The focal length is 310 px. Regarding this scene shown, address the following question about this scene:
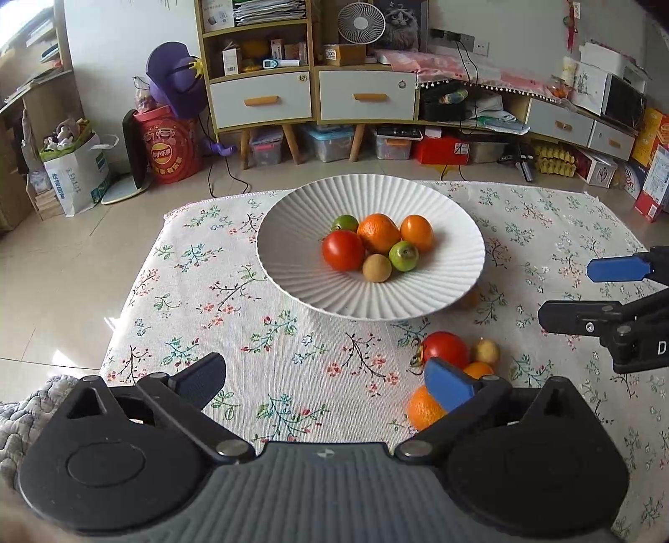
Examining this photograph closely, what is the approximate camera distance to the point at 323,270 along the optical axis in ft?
0.910

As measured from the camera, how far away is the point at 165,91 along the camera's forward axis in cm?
86.8

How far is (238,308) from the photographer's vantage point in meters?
0.273

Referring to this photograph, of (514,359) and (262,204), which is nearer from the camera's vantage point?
(514,359)

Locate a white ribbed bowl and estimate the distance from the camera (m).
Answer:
(293, 267), 0.263 m

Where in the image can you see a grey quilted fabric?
(17, 422)

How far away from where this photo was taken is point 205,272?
30.7 centimetres

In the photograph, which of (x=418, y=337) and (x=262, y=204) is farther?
(x=262, y=204)

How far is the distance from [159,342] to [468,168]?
1.310m

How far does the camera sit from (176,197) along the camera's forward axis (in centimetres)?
107.3

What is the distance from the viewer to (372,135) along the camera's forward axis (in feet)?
3.855

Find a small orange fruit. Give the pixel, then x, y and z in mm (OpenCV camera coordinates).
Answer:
[417,233], at (83, -48, 270)

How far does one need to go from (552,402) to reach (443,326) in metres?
0.182

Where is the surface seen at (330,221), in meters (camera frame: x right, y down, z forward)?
(0.006, -0.068, 0.323)

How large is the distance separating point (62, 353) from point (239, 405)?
0.774m

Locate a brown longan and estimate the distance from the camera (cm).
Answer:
[376,267], 26.4 cm

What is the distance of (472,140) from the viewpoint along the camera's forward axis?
3.628 ft

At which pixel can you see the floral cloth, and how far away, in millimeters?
(209, 301), 279 millimeters

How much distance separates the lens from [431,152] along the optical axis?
44.71 inches

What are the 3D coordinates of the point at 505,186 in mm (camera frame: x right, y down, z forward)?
(281, -154, 409)

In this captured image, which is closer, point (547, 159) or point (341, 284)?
point (341, 284)

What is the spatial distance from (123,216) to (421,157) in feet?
4.002

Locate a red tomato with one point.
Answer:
(343, 249)
